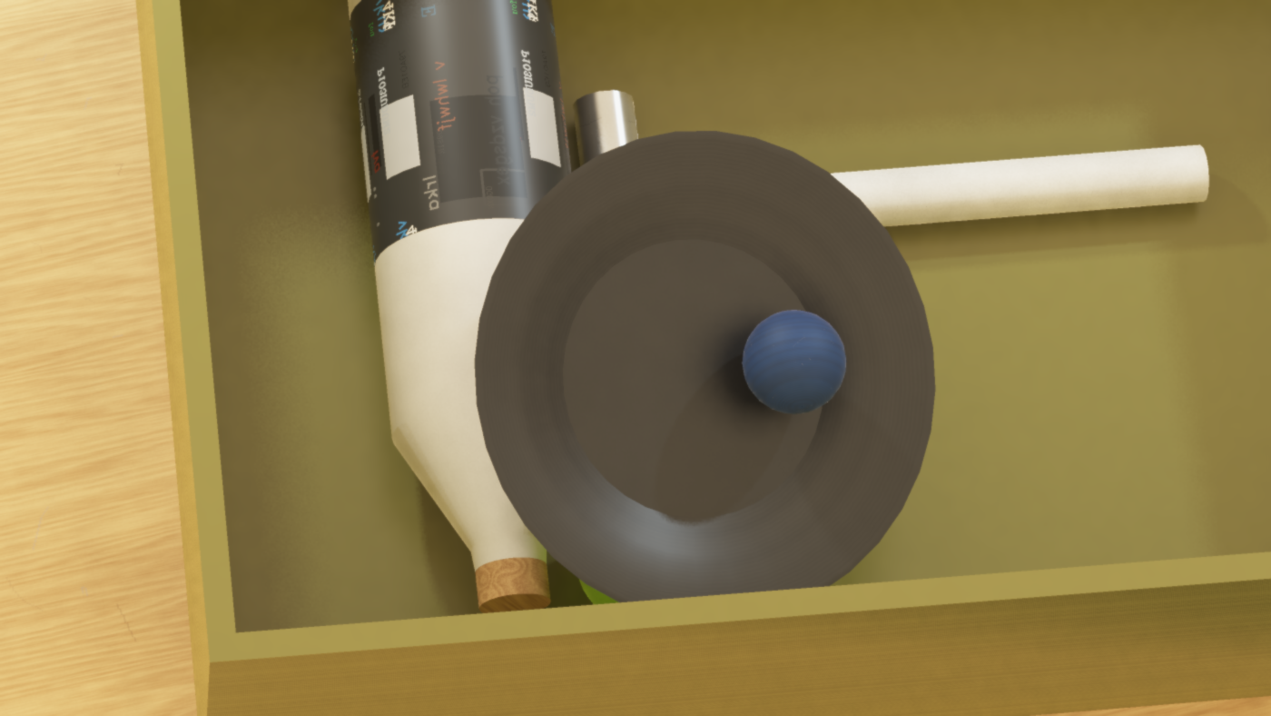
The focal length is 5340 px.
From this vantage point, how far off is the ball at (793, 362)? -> The camera is 2.18 metres from the ball at (793, 362).
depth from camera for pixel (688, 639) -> Roughly 2.12 metres from the viewpoint.
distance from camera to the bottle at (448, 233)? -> I'd estimate 2.24 metres.
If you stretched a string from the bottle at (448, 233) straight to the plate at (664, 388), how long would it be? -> I get 0.12 metres.
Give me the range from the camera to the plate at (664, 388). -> Its depth is about 2.21 metres.
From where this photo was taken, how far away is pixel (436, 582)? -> About 2.27 metres from the camera.
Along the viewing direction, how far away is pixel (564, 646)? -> About 2.11 metres.
